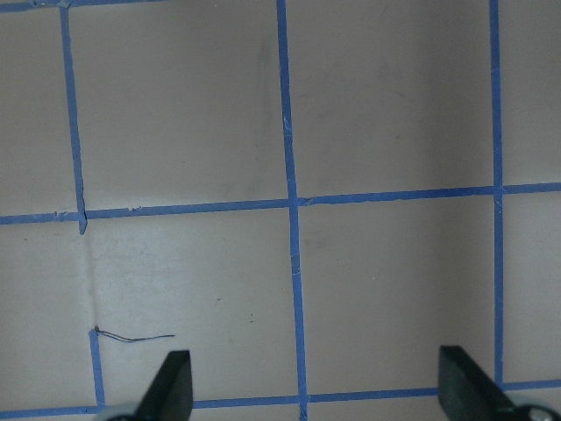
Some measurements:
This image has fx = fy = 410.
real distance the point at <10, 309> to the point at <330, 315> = 383 millimetres
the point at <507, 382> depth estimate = 494 millimetres
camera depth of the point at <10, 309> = 487 millimetres
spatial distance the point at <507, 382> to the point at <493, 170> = 259 millimetres
